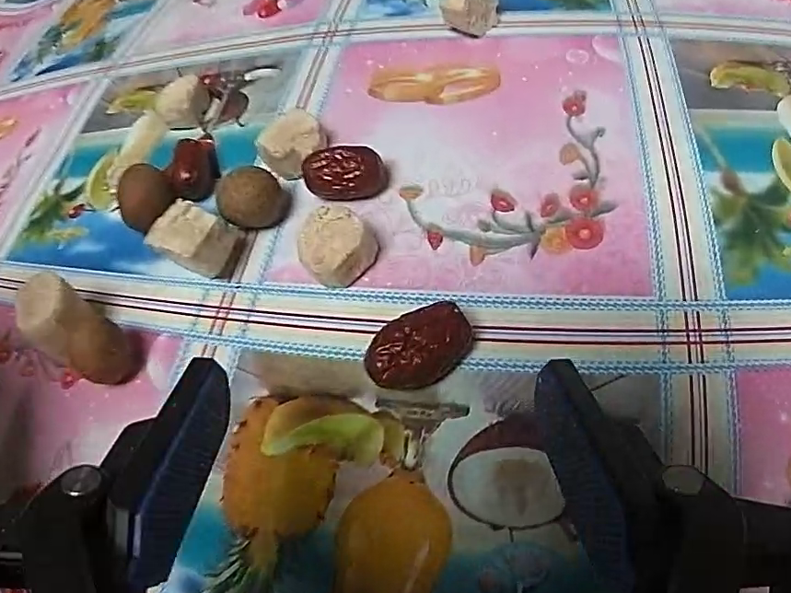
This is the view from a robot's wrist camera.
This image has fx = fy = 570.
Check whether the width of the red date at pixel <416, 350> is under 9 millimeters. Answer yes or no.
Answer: no
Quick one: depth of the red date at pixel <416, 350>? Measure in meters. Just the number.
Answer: 0.14
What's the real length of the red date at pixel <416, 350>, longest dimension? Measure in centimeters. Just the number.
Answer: 3
